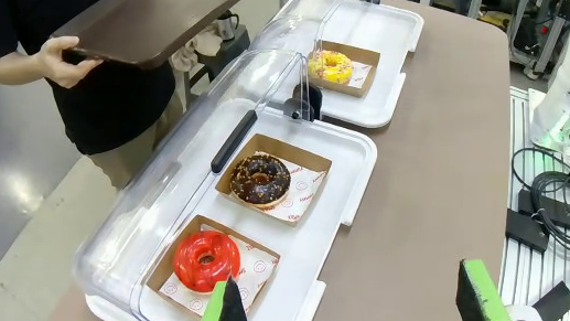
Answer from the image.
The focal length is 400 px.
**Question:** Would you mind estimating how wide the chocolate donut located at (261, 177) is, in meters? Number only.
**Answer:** 0.090

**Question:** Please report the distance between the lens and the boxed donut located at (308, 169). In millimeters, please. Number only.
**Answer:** 649

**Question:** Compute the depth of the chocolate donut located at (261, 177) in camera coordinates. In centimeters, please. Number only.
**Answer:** 61.4

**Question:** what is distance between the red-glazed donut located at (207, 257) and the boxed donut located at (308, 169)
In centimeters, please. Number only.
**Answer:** 22.0

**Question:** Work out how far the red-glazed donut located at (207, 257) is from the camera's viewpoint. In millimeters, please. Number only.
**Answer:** 521

